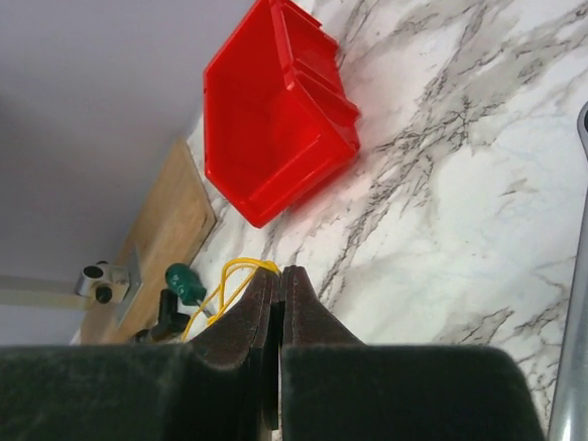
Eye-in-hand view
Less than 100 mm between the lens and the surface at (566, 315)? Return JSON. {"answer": false}
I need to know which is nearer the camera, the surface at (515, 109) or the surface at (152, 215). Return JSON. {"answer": "surface at (515, 109)"}
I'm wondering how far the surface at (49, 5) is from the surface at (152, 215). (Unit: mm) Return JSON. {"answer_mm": 296}
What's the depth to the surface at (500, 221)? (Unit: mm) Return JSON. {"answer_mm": 218}
